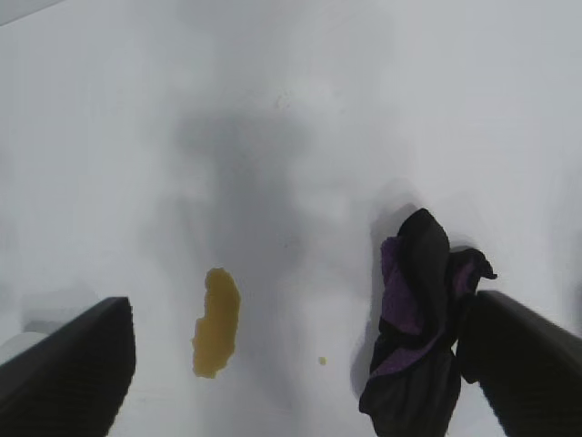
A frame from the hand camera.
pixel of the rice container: Rice container not found
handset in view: No
depth to point (547, 157): 10 inches
depth reading for the amber stain near (217, 322): 13 inches
closest to lens, point (37, 224) or point (122, 364): Point (122, 364)
farther one between point (269, 276) and the black rag near (420, 328): Point (269, 276)
